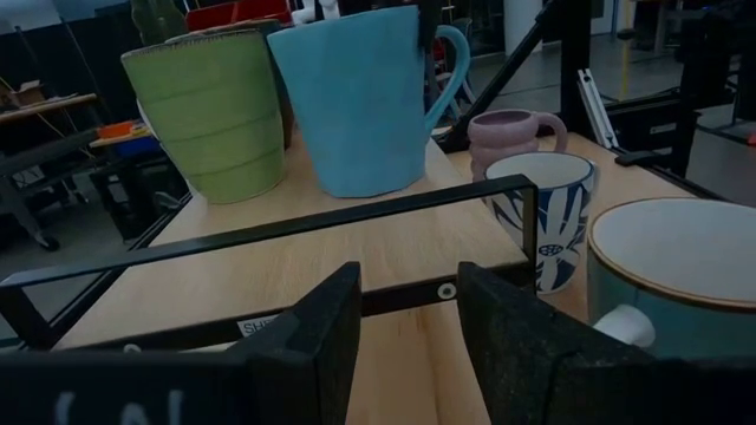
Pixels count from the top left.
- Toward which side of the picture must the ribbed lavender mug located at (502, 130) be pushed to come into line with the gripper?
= left
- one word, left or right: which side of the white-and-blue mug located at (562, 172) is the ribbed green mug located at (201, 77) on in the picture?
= left
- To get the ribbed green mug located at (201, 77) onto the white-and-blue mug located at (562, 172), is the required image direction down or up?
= down
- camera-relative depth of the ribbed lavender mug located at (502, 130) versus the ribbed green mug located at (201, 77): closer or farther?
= farther
